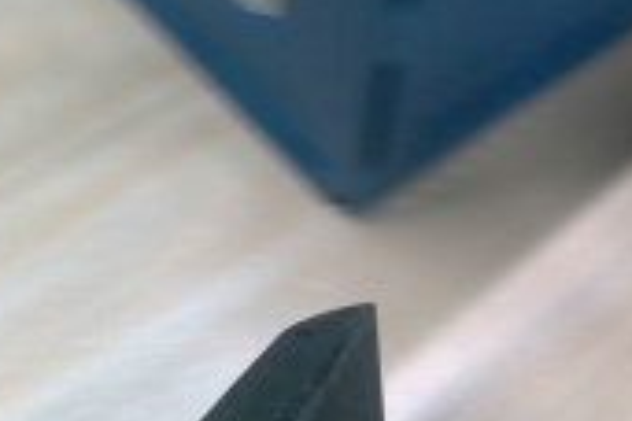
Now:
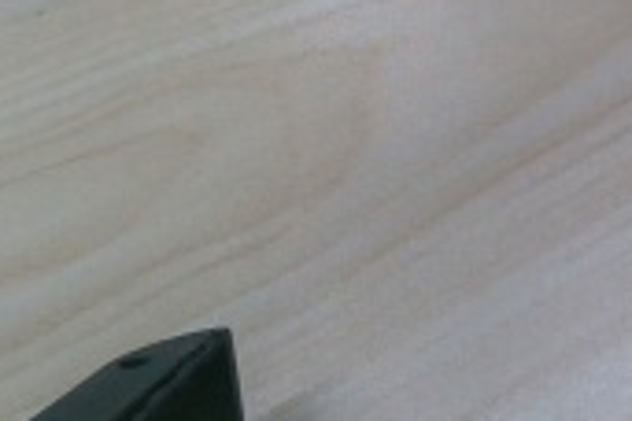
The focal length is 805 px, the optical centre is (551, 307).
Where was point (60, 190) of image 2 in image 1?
out of view
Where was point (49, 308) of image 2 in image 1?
out of view
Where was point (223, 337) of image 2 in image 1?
on the gripper
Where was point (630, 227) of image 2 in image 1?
out of view
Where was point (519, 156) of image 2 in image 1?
out of view
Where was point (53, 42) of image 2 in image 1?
out of view
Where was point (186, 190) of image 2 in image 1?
out of view
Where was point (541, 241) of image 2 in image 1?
out of view
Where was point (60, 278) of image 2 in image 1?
out of view
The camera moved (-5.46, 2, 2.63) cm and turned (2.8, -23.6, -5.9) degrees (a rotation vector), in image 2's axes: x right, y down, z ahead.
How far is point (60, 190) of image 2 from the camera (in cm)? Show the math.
Match in image 1: out of view, so can't triangulate
Estimated depth ≈ 11.7 cm
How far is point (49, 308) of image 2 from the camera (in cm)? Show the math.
Match in image 1: out of view, so can't triangulate
Estimated depth ≈ 10.8 cm
